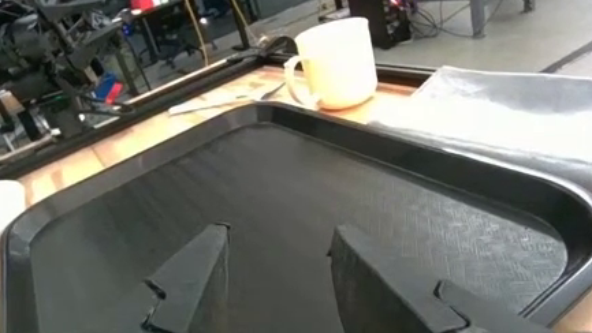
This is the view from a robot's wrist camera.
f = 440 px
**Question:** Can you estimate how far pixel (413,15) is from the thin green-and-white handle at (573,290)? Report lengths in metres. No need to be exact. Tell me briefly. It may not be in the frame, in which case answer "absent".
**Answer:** absent

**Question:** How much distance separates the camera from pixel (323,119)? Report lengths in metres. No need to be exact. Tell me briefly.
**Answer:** Relative to the camera, pixel (323,119) sits at a depth of 0.49 meters.

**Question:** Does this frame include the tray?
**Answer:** yes

